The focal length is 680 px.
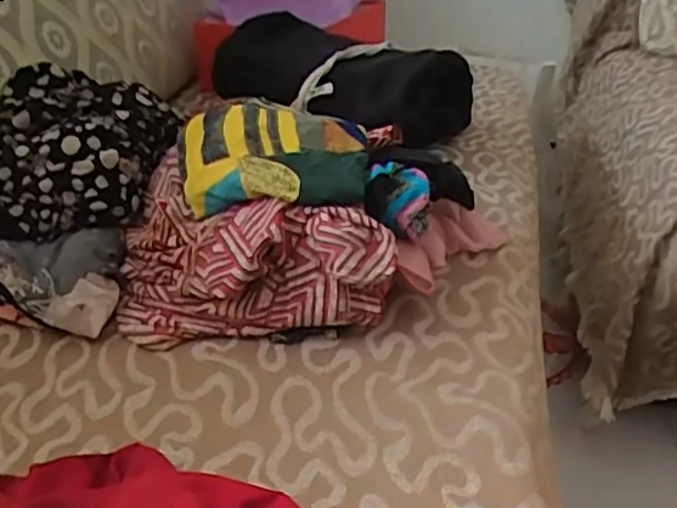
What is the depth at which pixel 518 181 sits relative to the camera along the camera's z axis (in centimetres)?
76.9

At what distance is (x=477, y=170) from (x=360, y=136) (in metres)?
0.230

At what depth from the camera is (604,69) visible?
1.078 m

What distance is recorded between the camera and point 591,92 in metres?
1.100

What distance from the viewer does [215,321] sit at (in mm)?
543

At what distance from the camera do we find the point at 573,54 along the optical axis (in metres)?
1.070

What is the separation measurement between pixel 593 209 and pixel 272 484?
0.760 meters

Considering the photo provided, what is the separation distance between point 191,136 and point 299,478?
305 mm

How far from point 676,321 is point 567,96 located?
0.446 metres

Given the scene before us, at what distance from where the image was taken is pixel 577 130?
113.4cm

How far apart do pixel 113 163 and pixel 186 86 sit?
43.8 cm

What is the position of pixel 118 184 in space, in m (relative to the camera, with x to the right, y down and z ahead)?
(-0.193, -0.061, 0.588)

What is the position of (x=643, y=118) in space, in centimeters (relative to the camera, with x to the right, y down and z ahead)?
(41.8, -18.6, 94.7)

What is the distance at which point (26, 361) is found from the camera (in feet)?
1.738

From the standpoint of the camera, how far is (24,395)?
1.649 feet

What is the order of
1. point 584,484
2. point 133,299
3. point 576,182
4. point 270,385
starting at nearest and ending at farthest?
1. point 270,385
2. point 133,299
3. point 584,484
4. point 576,182

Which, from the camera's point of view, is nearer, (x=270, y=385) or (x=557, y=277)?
(x=270, y=385)

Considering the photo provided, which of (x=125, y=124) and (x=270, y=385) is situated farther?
(x=125, y=124)

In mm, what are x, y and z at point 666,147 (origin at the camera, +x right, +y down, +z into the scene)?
(417, -135, 880)

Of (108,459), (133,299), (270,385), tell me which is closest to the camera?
(108,459)

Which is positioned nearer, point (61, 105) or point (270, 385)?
point (270, 385)

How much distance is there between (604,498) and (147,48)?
0.847 metres

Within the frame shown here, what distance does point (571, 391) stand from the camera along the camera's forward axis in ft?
3.338
